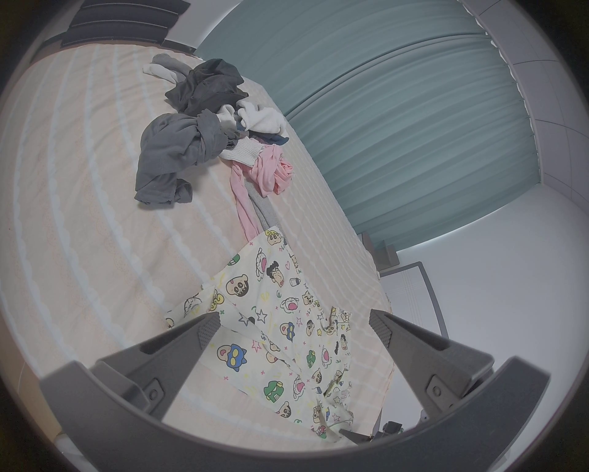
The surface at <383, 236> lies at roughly 62.8 in from the camera.
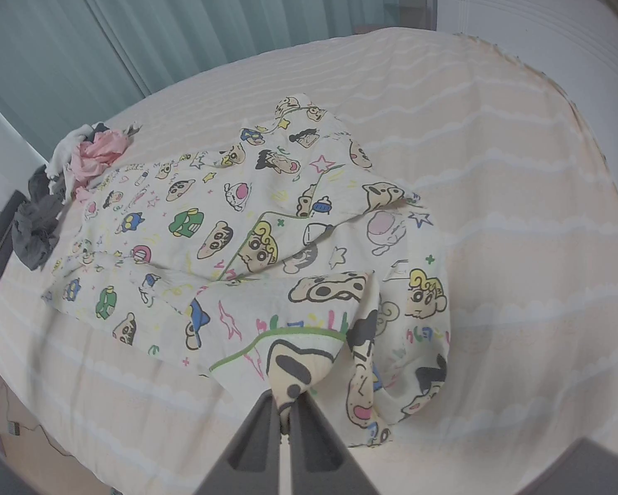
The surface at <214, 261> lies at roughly 8.2 in from the camera.
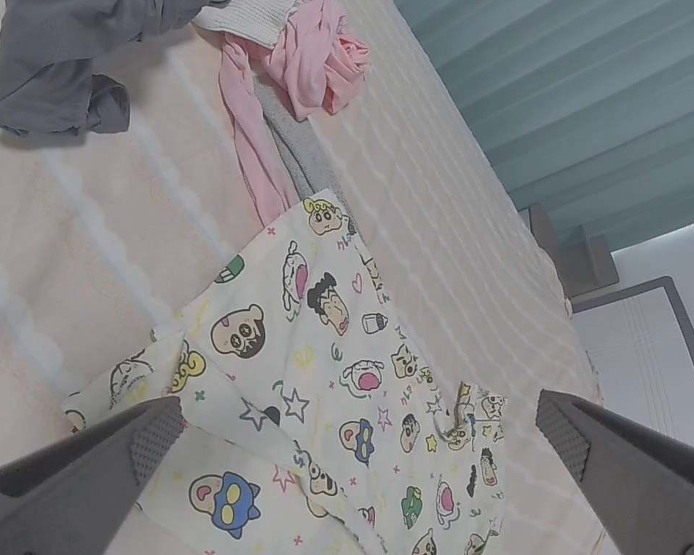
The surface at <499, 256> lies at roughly 35.5 in from the camera.
